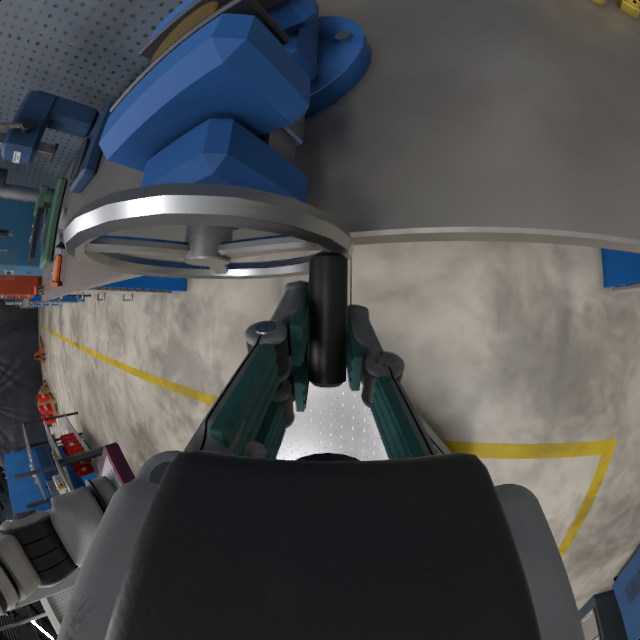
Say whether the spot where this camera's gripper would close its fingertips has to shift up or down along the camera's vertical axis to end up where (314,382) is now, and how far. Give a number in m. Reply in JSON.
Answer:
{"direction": "down", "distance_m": 0.020}

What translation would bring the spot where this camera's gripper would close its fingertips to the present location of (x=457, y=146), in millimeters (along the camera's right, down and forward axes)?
(98, -136, 22)

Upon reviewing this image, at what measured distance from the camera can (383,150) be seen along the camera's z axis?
180 mm

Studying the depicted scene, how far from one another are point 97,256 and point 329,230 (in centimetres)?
13.2

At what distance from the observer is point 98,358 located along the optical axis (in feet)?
8.049

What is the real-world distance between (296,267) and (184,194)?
0.422 feet

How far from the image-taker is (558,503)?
67.0 cm

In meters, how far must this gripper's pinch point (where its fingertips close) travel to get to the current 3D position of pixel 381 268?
0.962

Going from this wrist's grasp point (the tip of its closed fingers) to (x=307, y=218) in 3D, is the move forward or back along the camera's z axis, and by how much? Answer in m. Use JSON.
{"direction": "back", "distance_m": 0.044}

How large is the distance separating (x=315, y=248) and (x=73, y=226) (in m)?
0.106

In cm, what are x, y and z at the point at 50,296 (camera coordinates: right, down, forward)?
(-123.1, -10.7, 80.4)

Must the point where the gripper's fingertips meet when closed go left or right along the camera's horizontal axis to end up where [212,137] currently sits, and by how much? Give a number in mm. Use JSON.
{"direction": "left", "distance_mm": 52}

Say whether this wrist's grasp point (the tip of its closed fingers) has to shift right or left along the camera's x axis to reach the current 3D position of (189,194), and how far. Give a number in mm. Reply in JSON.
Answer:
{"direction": "left", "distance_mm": 41}

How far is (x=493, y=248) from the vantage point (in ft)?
2.768

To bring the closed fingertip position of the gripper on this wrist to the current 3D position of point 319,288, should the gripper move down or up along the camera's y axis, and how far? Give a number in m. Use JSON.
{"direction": "up", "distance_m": 0.021}

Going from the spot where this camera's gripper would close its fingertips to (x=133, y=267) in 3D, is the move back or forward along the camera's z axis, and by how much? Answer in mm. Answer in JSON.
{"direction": "forward", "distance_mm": 25}

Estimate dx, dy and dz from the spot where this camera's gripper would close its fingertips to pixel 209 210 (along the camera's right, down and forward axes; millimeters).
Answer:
(-36, -40, -63)

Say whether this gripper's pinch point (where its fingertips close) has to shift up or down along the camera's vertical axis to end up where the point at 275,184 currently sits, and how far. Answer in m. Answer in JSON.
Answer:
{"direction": "up", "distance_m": 0.082}

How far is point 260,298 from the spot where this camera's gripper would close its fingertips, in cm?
121.2

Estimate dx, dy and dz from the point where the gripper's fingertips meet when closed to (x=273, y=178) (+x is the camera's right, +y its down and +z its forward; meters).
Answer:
(-0.029, -0.085, 0.001)
